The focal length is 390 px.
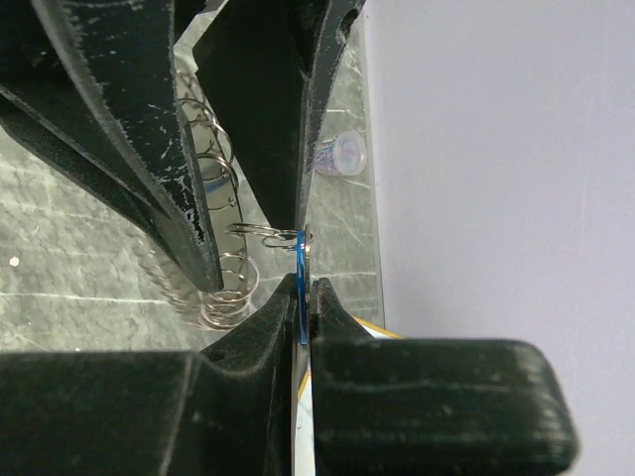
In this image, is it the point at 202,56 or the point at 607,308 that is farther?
the point at 607,308

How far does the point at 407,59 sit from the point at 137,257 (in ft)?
1.54

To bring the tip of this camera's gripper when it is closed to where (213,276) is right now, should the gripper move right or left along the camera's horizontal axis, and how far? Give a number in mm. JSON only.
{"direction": "left", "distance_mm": 32}

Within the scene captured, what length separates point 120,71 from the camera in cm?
6.4

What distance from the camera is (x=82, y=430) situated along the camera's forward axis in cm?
2.9

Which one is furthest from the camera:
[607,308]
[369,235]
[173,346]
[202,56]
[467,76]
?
[369,235]

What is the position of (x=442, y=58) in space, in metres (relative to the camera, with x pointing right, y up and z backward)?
(0.166, 0.251, -0.549)

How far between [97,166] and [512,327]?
23.26 inches

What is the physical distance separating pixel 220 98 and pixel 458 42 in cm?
49.8

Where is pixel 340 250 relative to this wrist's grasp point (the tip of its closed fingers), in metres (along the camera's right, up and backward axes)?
(0.028, -0.007, -0.463)

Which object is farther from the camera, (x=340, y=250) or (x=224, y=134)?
(x=340, y=250)

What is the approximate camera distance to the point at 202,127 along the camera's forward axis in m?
0.14

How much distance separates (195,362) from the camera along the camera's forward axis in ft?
0.11

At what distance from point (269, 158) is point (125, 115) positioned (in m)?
0.07

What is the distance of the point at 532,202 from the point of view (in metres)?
0.51

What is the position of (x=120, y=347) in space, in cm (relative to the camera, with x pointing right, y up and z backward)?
(-20.5, -11.3, -38.8)

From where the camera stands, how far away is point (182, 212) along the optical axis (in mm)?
100

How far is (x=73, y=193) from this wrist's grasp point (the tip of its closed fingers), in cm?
30.3

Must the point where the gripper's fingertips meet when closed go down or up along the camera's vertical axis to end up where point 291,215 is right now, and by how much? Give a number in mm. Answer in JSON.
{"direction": "up", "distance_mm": 24}

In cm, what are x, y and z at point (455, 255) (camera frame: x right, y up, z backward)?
(20.4, -3.1, -60.6)

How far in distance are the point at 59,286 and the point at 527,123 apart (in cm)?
54.9

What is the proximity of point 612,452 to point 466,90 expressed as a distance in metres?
0.52

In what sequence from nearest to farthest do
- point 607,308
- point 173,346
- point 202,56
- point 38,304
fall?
point 202,56 < point 38,304 < point 173,346 < point 607,308

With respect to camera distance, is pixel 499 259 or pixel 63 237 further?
pixel 499 259

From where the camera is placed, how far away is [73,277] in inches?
13.91

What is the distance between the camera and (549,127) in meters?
0.48

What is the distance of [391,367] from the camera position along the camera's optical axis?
0.107 ft
